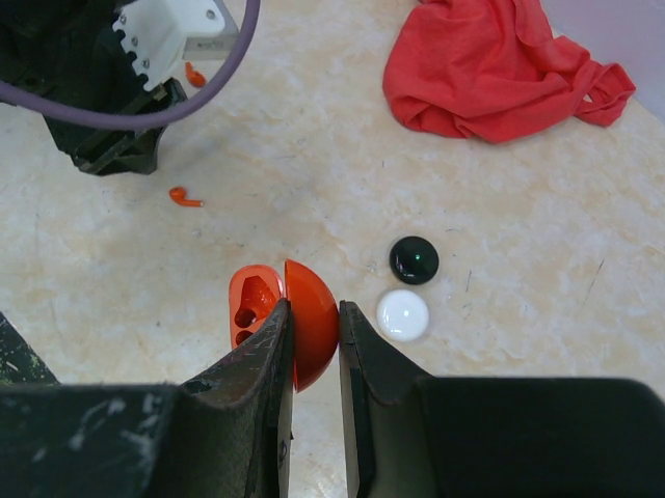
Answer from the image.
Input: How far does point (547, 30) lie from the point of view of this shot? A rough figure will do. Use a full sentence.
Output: The estimated depth of point (547, 30) from the camera is 18 inches.
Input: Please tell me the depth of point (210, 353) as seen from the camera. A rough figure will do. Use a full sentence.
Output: The camera depth at point (210, 353) is 14 inches.
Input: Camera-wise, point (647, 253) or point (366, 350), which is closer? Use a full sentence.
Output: Between point (647, 253) and point (366, 350), the one that comes first in depth is point (366, 350).
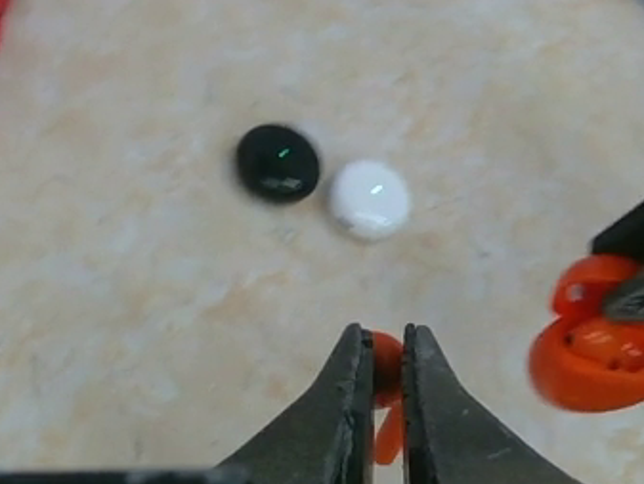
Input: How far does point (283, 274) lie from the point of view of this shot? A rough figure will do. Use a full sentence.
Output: The estimated depth of point (283, 274) from the camera is 16 inches.
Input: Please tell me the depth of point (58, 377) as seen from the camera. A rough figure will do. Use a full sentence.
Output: The camera depth at point (58, 377) is 13 inches.
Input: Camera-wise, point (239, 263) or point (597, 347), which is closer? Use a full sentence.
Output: Between point (239, 263) and point (597, 347), the one that comes first in depth is point (597, 347).
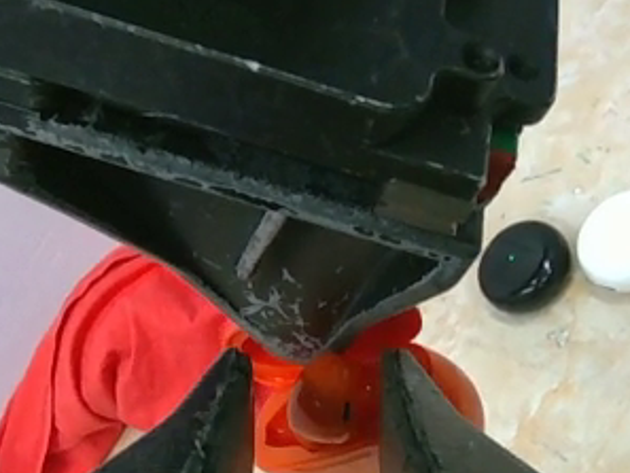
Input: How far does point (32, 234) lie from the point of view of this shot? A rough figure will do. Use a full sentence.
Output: The estimated depth of point (32, 234) from the camera is 27 inches.
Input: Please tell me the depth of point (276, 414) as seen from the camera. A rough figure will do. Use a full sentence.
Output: The camera depth at point (276, 414) is 6 inches.
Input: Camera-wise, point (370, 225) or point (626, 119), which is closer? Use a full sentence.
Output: Between point (370, 225) and point (626, 119), the one that comes first in depth is point (370, 225).
